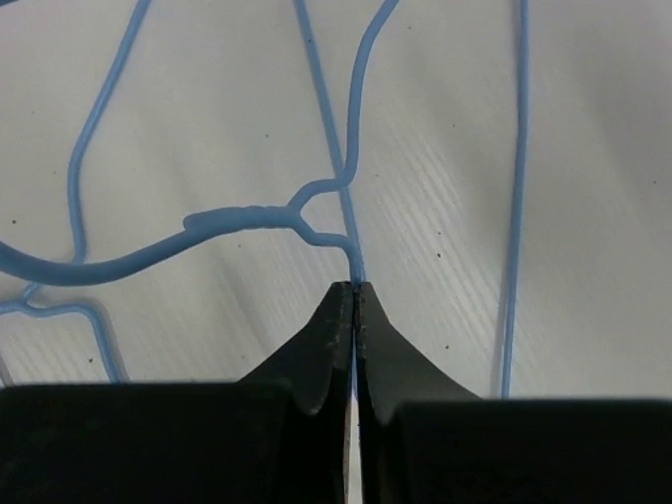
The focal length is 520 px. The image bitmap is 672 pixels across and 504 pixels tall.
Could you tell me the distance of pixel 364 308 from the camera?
0.398ft

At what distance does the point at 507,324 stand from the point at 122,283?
6.95 inches

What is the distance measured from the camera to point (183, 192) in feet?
0.738

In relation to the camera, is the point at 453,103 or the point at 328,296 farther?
the point at 453,103

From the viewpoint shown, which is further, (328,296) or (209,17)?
(209,17)

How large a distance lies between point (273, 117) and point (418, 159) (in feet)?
0.227

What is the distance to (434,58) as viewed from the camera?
0.236m

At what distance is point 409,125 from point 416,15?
0.051m

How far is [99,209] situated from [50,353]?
6.4 centimetres

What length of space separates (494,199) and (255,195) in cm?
11.1

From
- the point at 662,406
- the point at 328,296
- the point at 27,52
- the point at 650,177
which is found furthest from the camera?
the point at 650,177

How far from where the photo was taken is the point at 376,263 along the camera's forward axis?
0.779ft

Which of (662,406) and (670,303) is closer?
(662,406)

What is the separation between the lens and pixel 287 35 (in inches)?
8.94

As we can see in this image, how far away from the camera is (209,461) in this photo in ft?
0.104

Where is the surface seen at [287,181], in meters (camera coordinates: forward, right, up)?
(0.230, -0.021, 0.031)

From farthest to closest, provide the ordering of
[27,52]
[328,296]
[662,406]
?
[27,52]
[328,296]
[662,406]

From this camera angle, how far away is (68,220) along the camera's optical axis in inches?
8.64

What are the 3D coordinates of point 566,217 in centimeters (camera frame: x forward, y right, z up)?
(24.9, 11.3, 1.7)

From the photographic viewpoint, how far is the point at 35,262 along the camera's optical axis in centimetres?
21.8

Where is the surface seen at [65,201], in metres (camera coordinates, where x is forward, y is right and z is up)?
(0.219, -0.114, 0.021)

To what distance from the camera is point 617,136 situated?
250 millimetres

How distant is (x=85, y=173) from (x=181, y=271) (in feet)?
0.190
